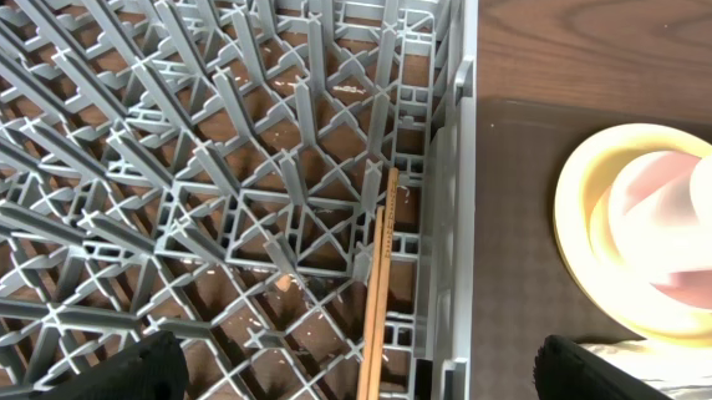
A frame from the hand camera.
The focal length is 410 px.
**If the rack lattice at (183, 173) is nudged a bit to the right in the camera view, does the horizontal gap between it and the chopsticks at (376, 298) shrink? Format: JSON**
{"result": "yes"}

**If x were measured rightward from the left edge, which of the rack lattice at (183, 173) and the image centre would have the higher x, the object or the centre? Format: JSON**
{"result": "the centre"}

